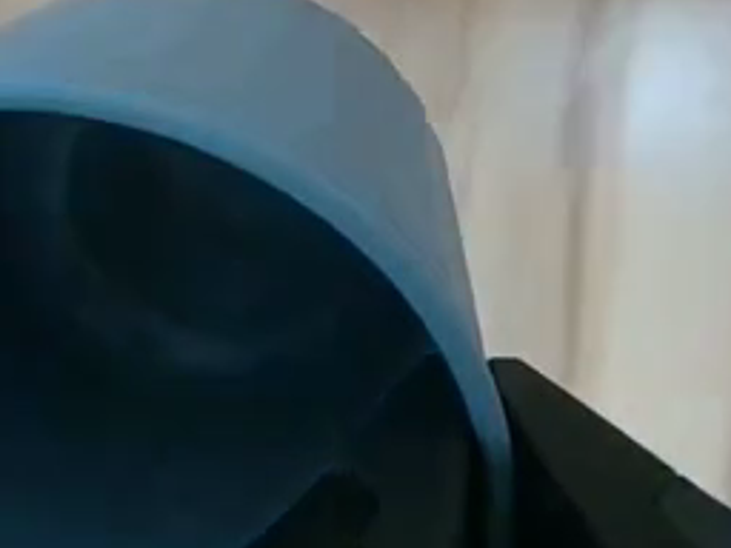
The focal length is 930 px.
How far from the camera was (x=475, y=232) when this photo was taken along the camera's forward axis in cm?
31.1

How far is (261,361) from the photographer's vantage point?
155 mm

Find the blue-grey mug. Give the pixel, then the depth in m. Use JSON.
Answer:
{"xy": [38, 283], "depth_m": 0.148}

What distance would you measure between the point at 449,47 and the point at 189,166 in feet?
0.57

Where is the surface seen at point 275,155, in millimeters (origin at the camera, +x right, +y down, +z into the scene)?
(-7, -9, 72)

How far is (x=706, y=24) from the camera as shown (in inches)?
11.45

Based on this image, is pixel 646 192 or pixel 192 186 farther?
pixel 646 192

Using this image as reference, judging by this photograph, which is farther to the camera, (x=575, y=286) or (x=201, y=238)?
(x=575, y=286)

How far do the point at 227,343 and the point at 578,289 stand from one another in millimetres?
181

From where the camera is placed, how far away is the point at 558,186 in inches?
12.01

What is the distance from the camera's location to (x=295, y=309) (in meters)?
0.15

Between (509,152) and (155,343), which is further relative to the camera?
(509,152)

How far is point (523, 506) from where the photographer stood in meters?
0.08

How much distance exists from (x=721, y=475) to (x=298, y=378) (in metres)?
0.22

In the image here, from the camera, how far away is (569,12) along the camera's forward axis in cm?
29.5

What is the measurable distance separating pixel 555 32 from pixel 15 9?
184mm

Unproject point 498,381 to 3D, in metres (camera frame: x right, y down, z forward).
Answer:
(0.014, 0.011, 0.097)

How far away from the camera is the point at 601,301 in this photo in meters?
0.31
